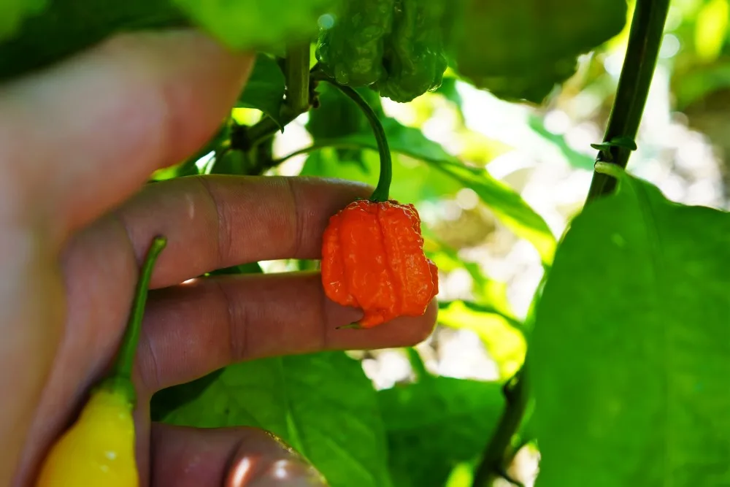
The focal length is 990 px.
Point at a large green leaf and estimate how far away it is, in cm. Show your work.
Position in the image: (454, 174)
Edges: (320, 139), (555, 240)
Size in the image = sqrt((555 - 320)^2 + (240 - 139)^2) = 256 px
Real size ≈ 8.0 cm
Distance from the camera = focal length * real size / size in the image = 990 * 8.0 / 256 = 30.9 cm
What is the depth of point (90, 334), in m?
0.240
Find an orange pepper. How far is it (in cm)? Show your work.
Position in the image: (377, 261)
Edges: (348, 205), (405, 315)
Size in the image = sqrt((405 - 348)^2 + (315 - 205)^2) = 124 px
Real size ≈ 3.2 cm
Distance from the camera = focal length * real size / size in the image = 990 * 3.2 / 124 = 25.5 cm
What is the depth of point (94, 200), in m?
0.197
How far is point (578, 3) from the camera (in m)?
0.178
